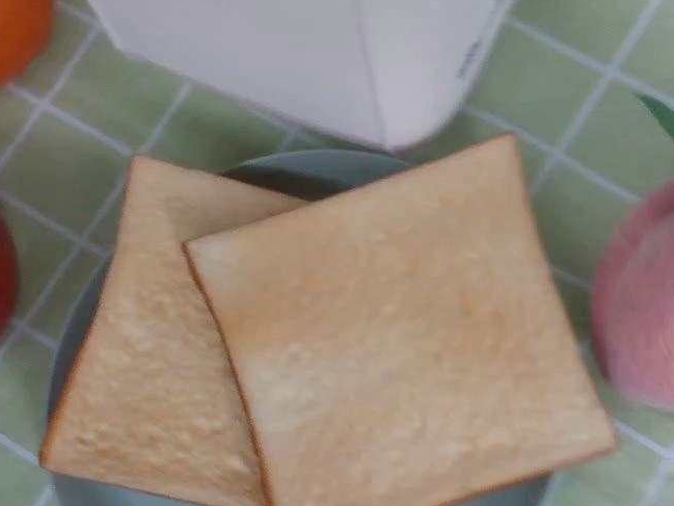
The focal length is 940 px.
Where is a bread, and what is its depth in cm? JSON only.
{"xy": [416, 385], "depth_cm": 30.8}
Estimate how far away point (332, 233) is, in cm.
31.3
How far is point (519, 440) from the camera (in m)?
0.306
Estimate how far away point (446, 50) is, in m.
0.304
